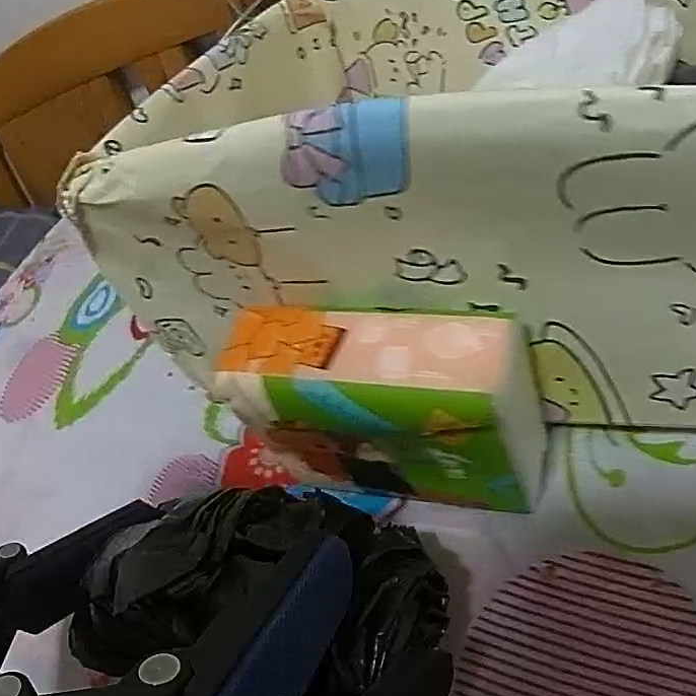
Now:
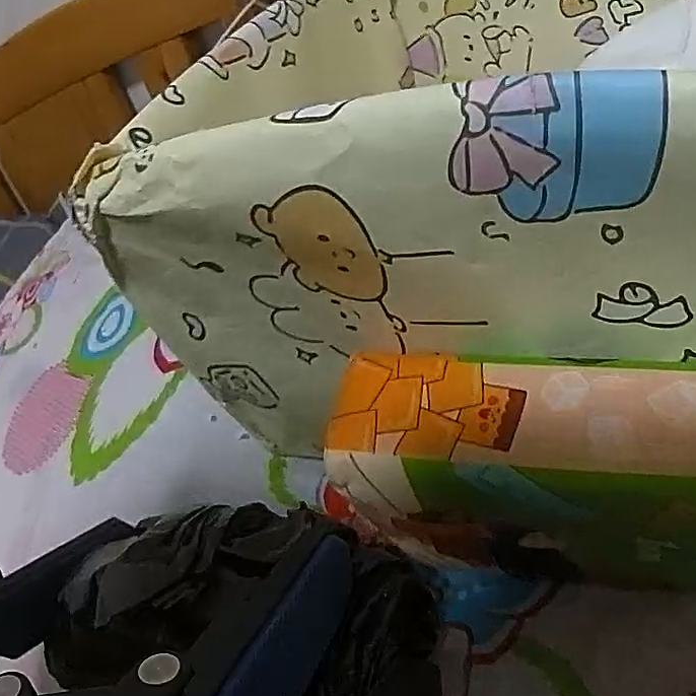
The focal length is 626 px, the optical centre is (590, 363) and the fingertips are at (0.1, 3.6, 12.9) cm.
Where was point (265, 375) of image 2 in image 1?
[194, 328]
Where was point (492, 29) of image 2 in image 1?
[412, 54]
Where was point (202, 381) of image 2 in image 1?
[156, 339]
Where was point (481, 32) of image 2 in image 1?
[403, 57]
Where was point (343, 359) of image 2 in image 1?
[240, 311]
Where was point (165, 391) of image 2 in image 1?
[136, 354]
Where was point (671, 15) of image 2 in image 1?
[546, 38]
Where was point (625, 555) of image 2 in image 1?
[437, 471]
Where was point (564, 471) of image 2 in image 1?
[360, 384]
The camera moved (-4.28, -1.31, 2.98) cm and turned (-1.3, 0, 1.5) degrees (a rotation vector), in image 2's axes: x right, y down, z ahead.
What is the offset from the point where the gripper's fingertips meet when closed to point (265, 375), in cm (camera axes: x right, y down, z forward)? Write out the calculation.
Match in image 1: (194, 328)
Lens distortion: too large to triangulate
Depth ≈ 12.2 cm
Right of the camera ≈ -7.0 cm
Down from the camera ≈ 0.3 cm
From the fingertips = (right, down, depth) − fingertips = (-7.0, 0.3, 12.2) − (0.1, 3.6, 12.9) = (-7.1, -3.3, -0.7) cm
Is that point where the fingertips would close? no
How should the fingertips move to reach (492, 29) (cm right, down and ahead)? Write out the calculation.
Match in image 1: (412, 54)
Lens distortion: too large to triangulate
Depth ≈ 19.8 cm
Right of the camera ≈ -3.5 cm
Down from the camera ≈ -11.9 cm
From the fingertips = (right, down, depth) − fingertips = (-3.5, -11.9, 19.8) − (0.1, 3.6, 12.9) = (-3.6, -15.5, 6.9) cm
Is that point where the fingertips would close? no
